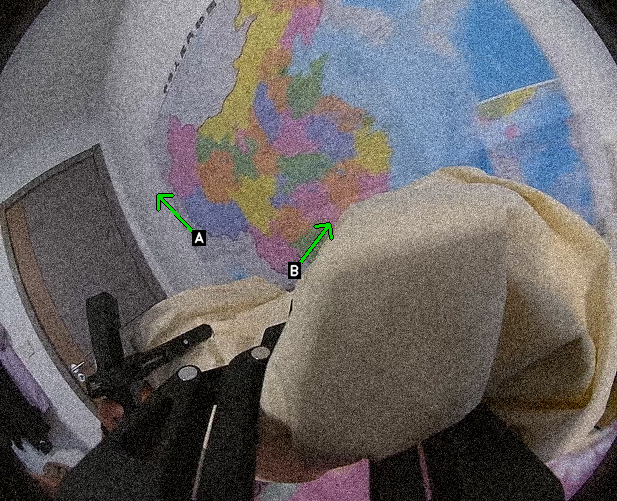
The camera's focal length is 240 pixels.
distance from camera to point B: 35.9 centimetres
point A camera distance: 71.5 centimetres
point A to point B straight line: 69.9 centimetres
